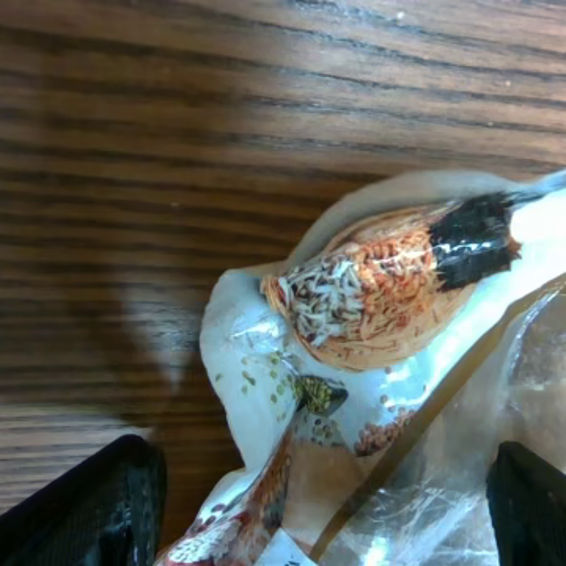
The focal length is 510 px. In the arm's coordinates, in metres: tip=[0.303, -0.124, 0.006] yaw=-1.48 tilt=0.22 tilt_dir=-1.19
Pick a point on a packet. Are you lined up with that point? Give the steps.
Packet: pixel (458, 327)
Going straight down, the gripper lands at: (317, 465)
Gap right in the picture ≈ 0.024 m
Gap up in the picture ≈ 0.028 m
Picture right, in the arm's axes = (cos(yaw), sin(yaw)) = (cos(-1.48), sin(-1.48)) = (0.091, -0.996)
Picture up, in the arm's axes = (-sin(yaw), cos(yaw)) = (0.996, 0.091)
Move = gap right × picture right + gap up × picture up = 0.024 × (0.091, -0.996) + 0.028 × (0.996, 0.091) = (0.030, -0.021) m
Goal = tip + move = (0.303, -0.124) + (0.030, -0.021) = (0.333, -0.145) m
Distance to move = √(0.030² + (-0.021)²) = 0.037 m
Lined up (within 0.02 m)? 0.037 ≥ 0.02, so no
